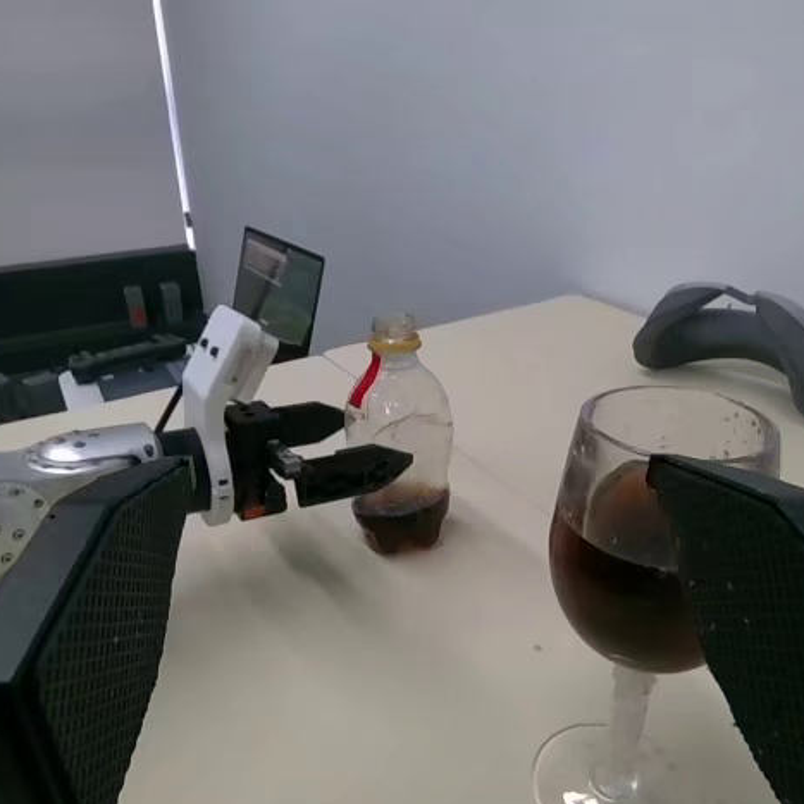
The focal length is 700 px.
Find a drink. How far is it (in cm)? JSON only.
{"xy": [398, 517], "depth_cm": 42.8}
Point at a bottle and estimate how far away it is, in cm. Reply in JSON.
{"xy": [398, 405], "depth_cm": 40.4}
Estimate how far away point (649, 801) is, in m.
0.277
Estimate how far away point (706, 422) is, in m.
0.225
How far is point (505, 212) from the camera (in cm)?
103.1
